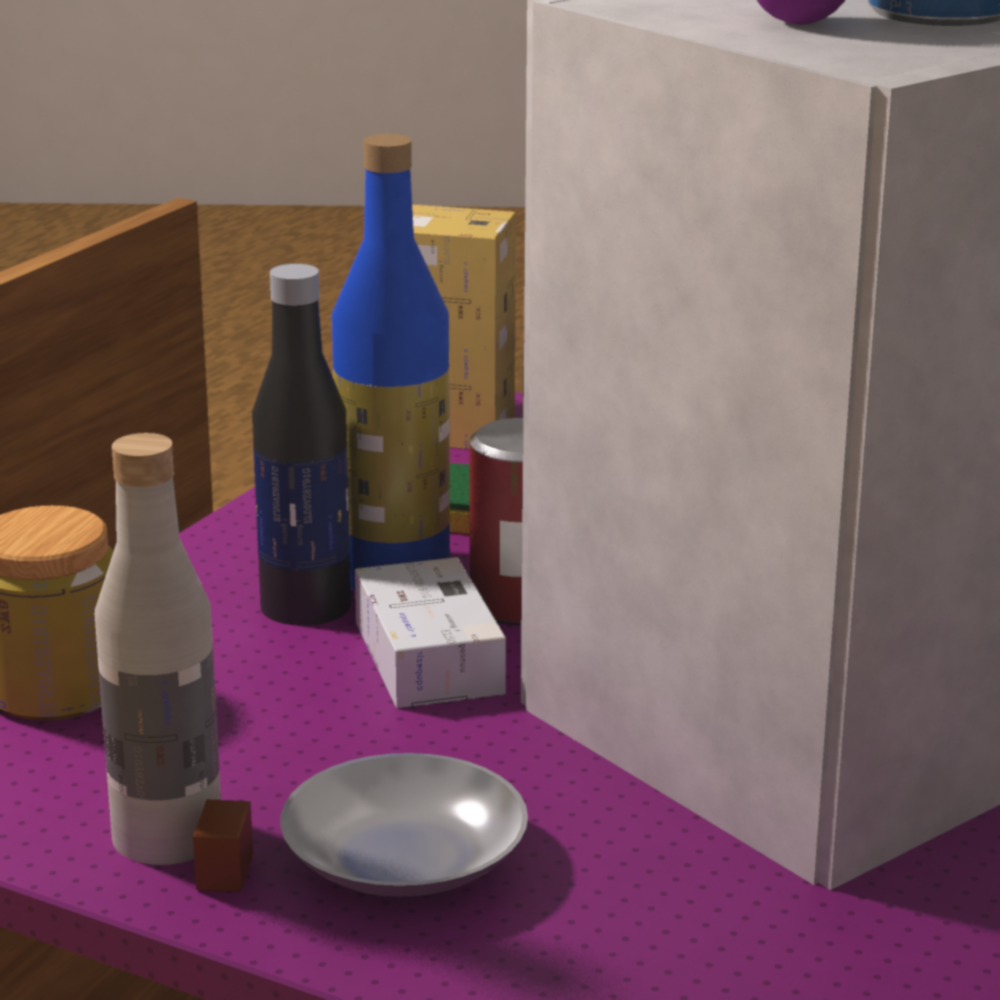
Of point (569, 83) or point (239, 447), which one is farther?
point (239, 447)

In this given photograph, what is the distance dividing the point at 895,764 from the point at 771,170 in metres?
0.325

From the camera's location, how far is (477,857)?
1.201 m

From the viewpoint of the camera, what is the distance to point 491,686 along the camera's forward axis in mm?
1371

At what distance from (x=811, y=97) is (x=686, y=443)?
212 millimetres

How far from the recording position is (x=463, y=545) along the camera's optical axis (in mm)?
1573

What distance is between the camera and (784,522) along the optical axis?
3.723 feet

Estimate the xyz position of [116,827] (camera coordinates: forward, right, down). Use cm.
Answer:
(120.9, -20.6, 17.6)

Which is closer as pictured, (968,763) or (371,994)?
(371,994)

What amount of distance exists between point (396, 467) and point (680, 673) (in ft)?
1.001

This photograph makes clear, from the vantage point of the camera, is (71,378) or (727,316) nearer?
(727,316)

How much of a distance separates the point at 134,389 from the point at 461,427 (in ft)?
1.134

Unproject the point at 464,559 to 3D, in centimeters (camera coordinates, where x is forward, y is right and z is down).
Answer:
(155.2, -2.4, 4.1)

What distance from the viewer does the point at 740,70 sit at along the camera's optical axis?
107.8 centimetres

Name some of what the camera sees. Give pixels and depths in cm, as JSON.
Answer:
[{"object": "bowl", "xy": [404, 823], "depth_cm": 123.5}]

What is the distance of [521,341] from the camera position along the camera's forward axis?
13.042 ft

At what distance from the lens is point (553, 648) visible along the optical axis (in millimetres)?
1320

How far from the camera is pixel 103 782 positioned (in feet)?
4.201
